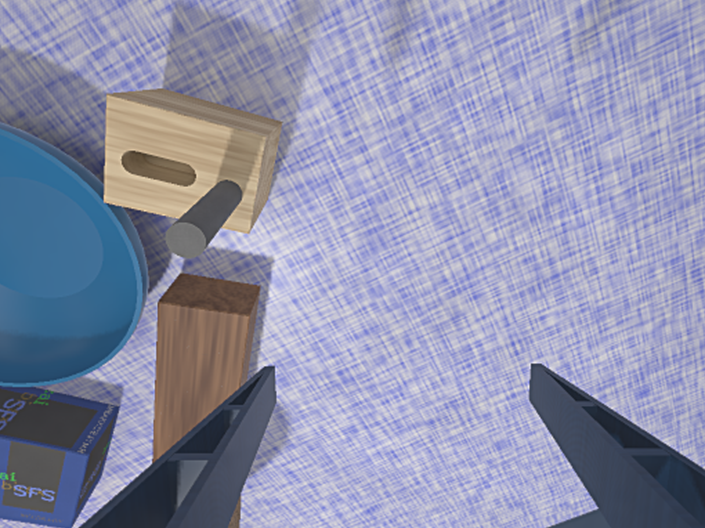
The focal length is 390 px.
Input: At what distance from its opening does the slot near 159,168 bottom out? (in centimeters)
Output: 2.3 cm
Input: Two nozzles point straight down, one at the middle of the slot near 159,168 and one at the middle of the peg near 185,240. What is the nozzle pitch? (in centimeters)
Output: 3.2 cm
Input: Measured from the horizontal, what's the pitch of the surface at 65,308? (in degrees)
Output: 24 degrees
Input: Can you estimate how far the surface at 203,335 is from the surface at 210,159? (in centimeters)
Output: 12.0 cm
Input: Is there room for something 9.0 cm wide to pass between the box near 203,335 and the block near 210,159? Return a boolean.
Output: false
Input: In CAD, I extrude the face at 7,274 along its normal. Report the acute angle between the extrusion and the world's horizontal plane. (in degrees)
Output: 90 degrees
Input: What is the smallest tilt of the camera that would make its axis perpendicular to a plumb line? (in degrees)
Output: 64 degrees
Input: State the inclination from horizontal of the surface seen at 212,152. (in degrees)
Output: 0 degrees
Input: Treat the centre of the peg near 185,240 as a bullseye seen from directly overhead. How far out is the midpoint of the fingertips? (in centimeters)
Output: 8.6 cm
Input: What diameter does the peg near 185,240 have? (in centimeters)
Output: 1.4 cm
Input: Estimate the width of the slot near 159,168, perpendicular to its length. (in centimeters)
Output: 1.1 cm
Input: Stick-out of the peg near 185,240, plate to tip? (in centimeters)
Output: 5.9 cm
